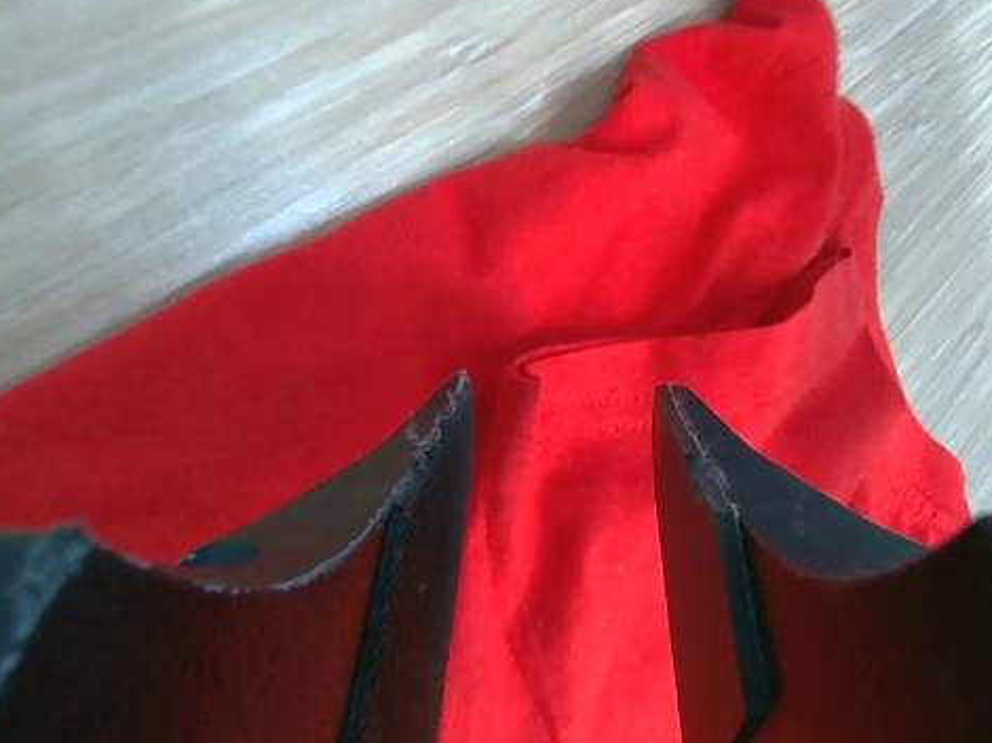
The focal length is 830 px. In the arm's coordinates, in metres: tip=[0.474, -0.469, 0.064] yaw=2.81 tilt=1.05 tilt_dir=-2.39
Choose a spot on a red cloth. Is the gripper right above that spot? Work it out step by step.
Red cloth: pixel (606, 226)
Spot straight below the gripper: (471, 380)
Gap right in the image ~ 0.030 m
Gap up in the image ~ 0.033 m
Image right, in the arm's axes = (cos(yaw), sin(yaw)) = (cos(2.81), sin(2.81)) = (-0.946, 0.326)
Image up, in the arm's axes = (-sin(yaw), cos(yaw)) = (-0.326, -0.946)
Move = gap right * image right + gap up * image up = 0.030 * (-0.946, 0.326) + 0.033 * (-0.326, -0.946) = (-0.039, -0.021) m
New position = tip + move = (0.474, -0.469) + (-0.039, -0.021) = (0.435, -0.490) m
Distance to move = sqrt((-0.039)**2 + (-0.021)**2) = 0.044 m
Lined up (within 0.02 m)? 0.044 >= 0.02, so no
